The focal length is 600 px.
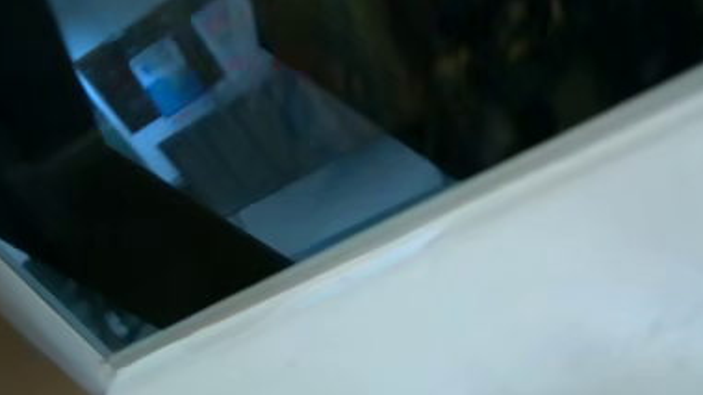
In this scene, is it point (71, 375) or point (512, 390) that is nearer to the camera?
point (512, 390)

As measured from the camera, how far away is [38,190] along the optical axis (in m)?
0.695

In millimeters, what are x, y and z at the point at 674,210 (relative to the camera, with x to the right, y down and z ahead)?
(305, 12, 534)

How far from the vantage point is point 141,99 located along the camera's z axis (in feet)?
2.043

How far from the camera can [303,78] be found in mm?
584

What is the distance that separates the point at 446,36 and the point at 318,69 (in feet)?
0.404

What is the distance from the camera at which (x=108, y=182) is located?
674 mm

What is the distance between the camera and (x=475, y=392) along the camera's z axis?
672 mm

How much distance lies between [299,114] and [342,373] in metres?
0.301

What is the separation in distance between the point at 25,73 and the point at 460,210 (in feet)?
1.454

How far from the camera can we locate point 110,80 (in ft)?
2.032

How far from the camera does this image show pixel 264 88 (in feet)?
1.952

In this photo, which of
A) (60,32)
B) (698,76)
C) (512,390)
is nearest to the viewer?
(698,76)

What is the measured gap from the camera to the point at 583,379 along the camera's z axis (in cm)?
63.7

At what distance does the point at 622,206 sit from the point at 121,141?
0.502 m

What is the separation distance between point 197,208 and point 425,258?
25.0 cm

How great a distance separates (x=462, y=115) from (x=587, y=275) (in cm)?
20.4

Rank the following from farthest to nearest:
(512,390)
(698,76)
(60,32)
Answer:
(512,390)
(60,32)
(698,76)

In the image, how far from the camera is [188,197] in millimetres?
665

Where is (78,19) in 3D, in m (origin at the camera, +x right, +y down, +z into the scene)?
(-0.247, -0.162, 0.596)

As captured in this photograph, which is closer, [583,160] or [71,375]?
[583,160]

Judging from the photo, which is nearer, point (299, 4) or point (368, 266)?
point (299, 4)

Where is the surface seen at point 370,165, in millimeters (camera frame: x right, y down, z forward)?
(21, -31, 612)
